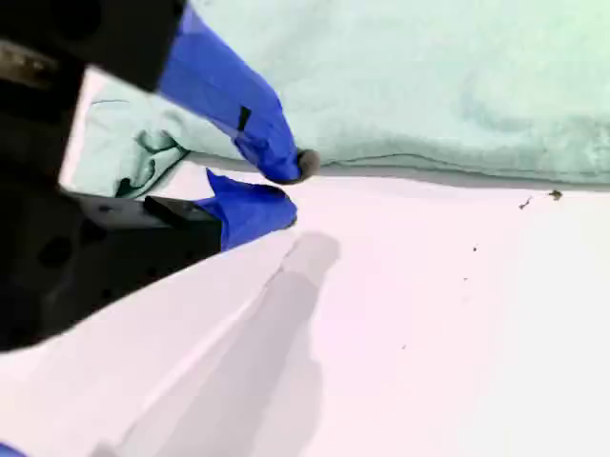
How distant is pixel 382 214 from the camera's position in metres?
0.134

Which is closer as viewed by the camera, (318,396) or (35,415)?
(318,396)

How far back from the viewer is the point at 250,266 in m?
0.146

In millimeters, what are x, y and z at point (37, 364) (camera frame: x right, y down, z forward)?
(-123, 59, 169)

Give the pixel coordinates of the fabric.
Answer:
[429,77]

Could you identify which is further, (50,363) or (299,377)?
(50,363)

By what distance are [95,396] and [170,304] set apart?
0.043 meters

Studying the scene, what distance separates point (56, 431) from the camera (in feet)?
0.462

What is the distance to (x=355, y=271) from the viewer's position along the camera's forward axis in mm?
126

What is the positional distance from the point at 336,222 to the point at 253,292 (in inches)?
1.60

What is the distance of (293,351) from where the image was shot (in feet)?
0.392

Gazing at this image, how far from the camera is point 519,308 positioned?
9.8 cm

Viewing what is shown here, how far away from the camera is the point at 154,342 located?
0.476 feet

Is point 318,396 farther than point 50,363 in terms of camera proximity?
No

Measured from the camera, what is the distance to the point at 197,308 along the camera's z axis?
0.476 feet

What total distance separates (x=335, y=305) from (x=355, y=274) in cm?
1.2

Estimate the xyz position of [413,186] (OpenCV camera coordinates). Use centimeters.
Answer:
(3.8, -1.7, 13.5)
